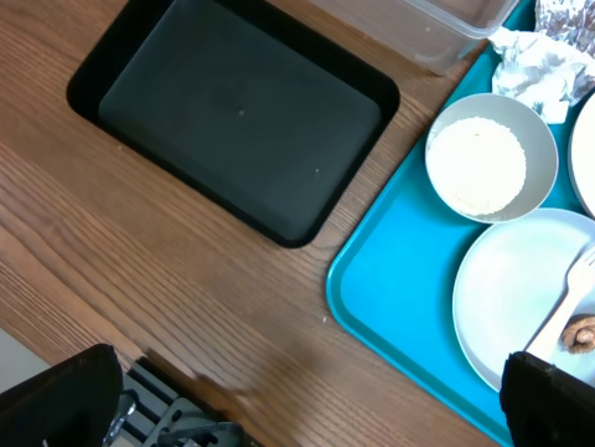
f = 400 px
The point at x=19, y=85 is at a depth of 420 millimeters.
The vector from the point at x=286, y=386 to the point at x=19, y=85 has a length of 407 millimeters.
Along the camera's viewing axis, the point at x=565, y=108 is 380 millimeters out.
